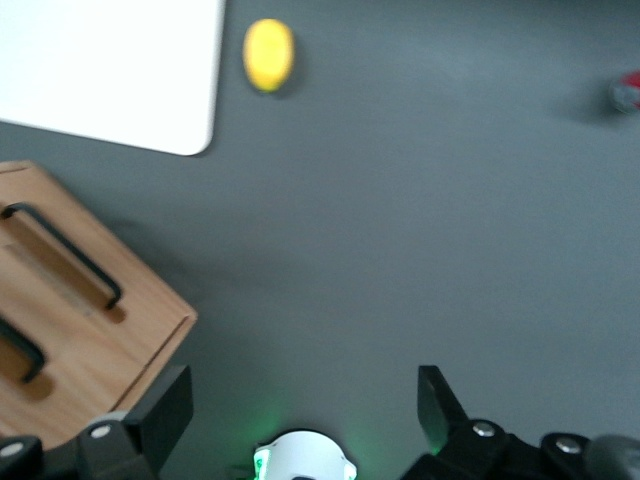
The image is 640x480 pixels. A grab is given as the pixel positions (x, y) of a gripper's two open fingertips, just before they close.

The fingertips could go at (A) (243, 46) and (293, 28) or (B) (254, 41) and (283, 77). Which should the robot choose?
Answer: A

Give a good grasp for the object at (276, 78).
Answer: [[244, 55], [299, 59]]

